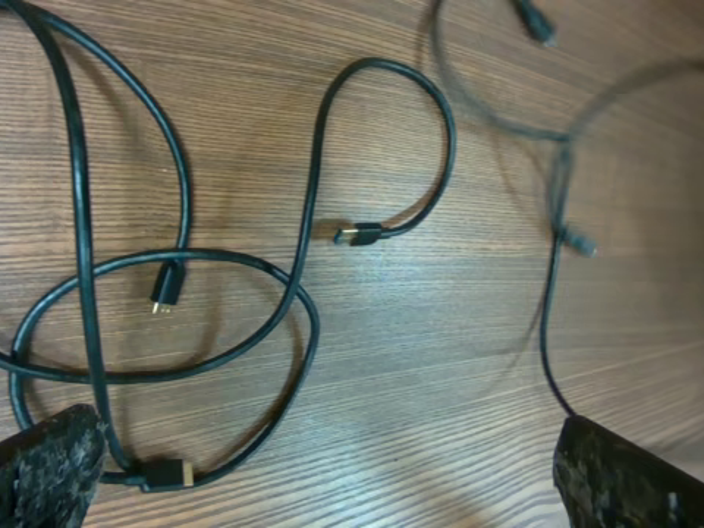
Operator: Which is at a greater distance from the camera, point 443,387 or point 392,25?
Robot: point 443,387
Operator: closer one? point 691,82 / point 549,173
Robot: point 549,173
Operator: Which object lies further away from the lens, point 480,123 or point 162,426?
Robot: point 480,123
Operator: What distance is point 37,486 from the camera at?
Robot: about 7.4 cm
Operator: Find the real distance, not the image one, between point 162,426 and point 691,82.
Robot: about 63.4 cm
